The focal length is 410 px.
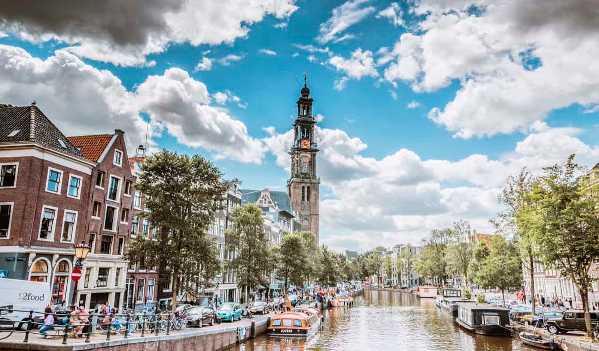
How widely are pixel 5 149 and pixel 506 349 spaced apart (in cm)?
4415

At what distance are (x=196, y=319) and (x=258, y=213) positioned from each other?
2520 centimetres

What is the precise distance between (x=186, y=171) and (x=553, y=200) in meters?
29.7

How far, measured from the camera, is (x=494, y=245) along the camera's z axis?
59188 mm

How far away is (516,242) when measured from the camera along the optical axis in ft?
175

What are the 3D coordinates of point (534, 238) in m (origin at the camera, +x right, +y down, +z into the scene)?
(19.99, 5.36, 34.78)

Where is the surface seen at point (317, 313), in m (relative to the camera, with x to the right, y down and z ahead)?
(2.23, 17.24, 51.31)

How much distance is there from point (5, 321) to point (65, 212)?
57.8 ft

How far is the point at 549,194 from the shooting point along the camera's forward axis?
33.8 metres

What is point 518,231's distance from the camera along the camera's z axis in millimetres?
51062

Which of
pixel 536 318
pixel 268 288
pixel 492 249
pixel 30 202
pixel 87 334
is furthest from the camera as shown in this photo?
pixel 268 288

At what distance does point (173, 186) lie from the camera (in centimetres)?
3431

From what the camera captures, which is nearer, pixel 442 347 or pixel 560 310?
pixel 442 347

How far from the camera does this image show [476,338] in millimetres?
40844

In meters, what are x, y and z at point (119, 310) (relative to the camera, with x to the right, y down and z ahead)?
(-17.59, 13.16, 40.03)

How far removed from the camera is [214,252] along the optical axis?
35.4m

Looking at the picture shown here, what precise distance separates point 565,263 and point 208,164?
3151 centimetres

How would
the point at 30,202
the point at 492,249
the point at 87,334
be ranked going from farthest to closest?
the point at 492,249, the point at 30,202, the point at 87,334

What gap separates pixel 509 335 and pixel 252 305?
2878 cm

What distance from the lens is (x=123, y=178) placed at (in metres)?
42.7

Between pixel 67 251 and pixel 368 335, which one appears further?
pixel 368 335

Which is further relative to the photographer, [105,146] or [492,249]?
[492,249]

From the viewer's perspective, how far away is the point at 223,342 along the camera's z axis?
102 feet
